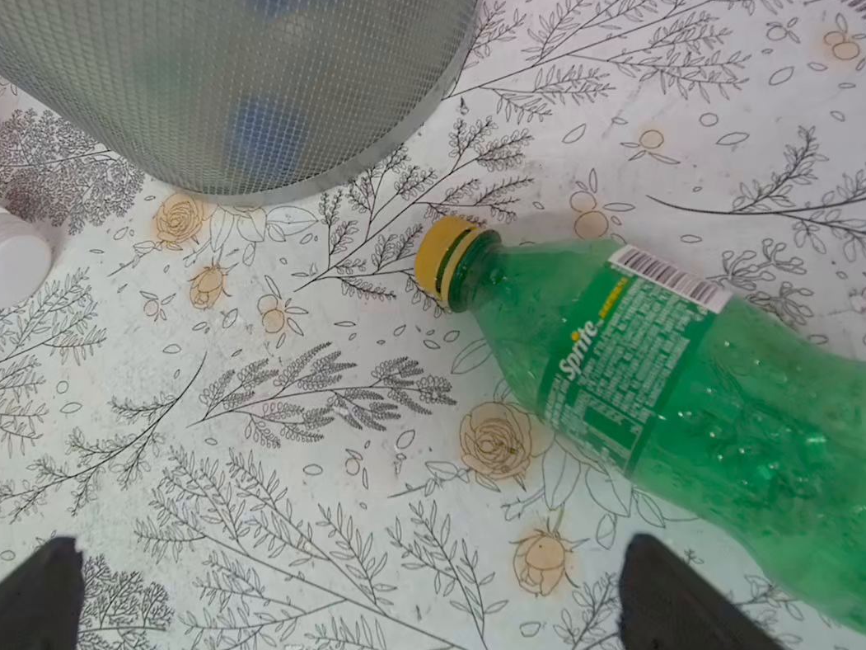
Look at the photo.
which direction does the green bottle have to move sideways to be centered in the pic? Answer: Left
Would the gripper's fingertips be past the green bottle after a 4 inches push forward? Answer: Yes
